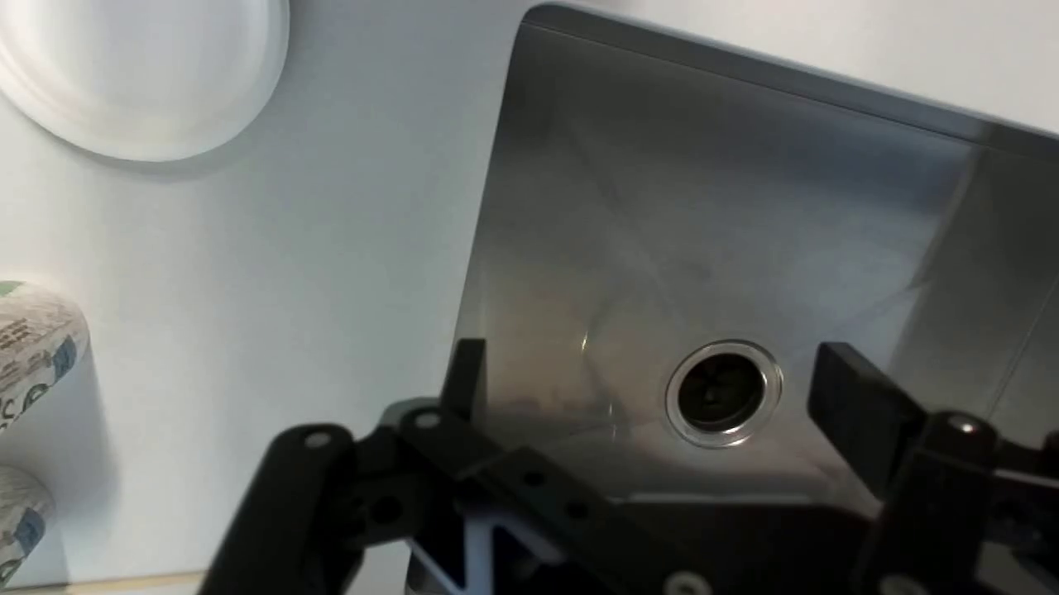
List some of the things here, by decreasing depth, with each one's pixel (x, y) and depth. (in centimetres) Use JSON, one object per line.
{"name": "stainless steel sink", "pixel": [651, 199], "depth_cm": 35.7}
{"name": "white plate", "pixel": [145, 80], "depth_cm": 30.7}

